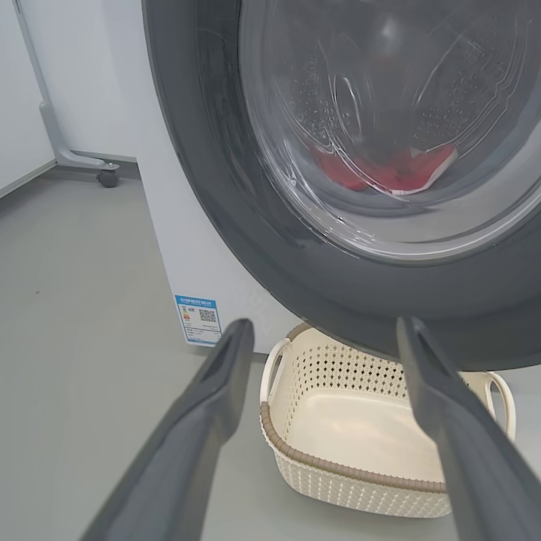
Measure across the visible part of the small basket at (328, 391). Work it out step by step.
True span ≈ 22.1 cm
Opposite edges: (300, 325), (380, 513)
Span in pixels = √((380 - 300)² + (513 - 325)²) = 204 px
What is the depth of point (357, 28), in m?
0.342
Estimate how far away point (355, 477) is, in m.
0.325
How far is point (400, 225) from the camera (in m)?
0.419
